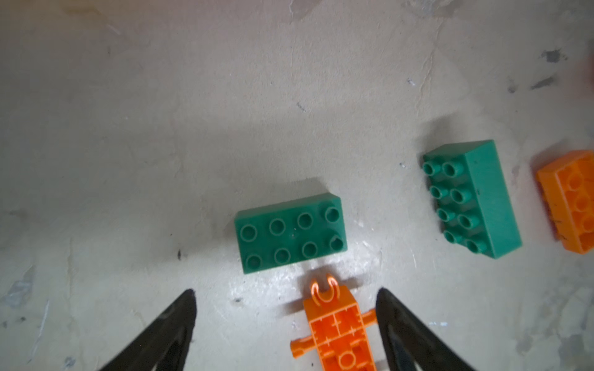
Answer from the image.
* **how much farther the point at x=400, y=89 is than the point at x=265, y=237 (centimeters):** 2
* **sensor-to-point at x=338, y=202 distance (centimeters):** 12
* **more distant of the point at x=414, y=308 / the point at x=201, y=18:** point at x=414, y=308
